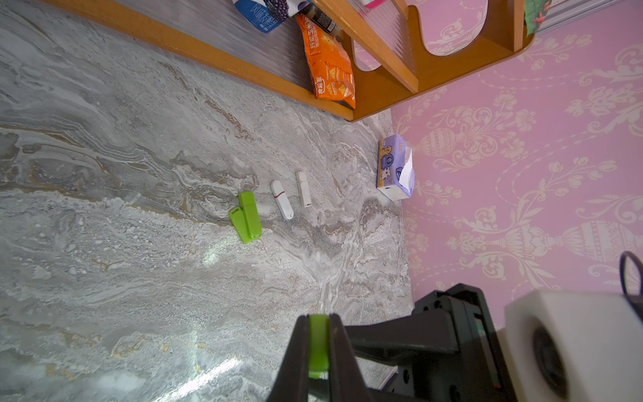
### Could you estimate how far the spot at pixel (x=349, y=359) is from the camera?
6.9 cm

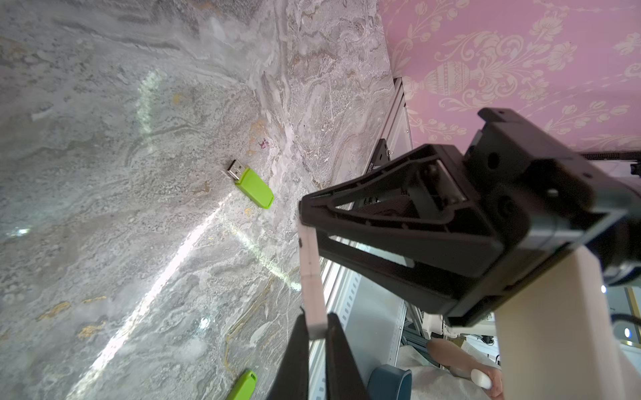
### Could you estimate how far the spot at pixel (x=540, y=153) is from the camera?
8.1 cm

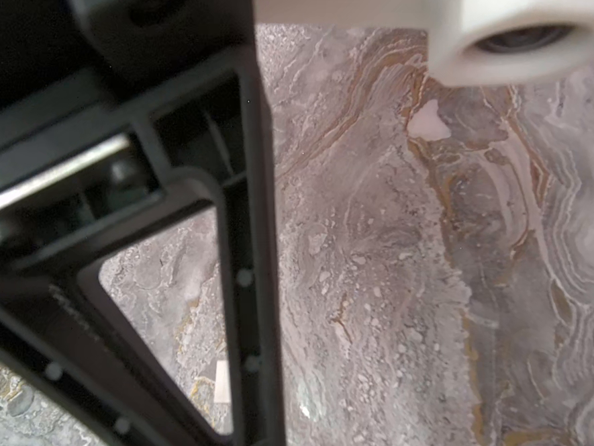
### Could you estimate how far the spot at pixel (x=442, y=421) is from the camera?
17.6 cm

